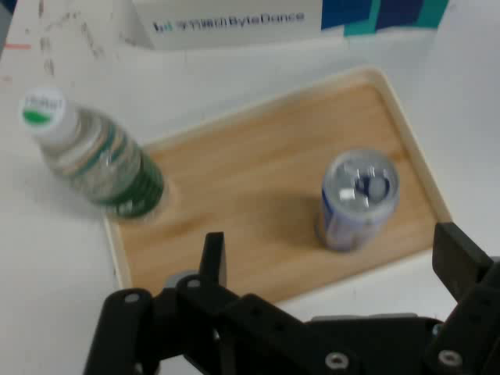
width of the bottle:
0.054 m
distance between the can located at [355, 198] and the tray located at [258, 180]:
0.147 m
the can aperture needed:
0.050 m
